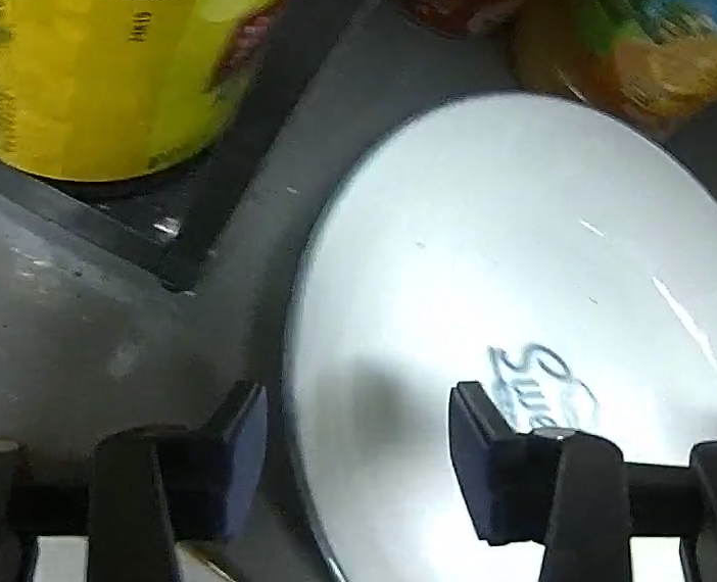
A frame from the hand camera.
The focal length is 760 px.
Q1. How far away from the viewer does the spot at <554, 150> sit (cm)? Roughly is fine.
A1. 25

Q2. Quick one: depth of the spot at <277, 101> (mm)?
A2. 121

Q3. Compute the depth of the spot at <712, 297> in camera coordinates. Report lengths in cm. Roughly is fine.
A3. 26

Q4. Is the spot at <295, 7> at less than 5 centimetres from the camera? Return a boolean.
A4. False

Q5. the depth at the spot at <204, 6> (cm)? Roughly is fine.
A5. 13

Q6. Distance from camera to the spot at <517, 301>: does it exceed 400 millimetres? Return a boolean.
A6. False

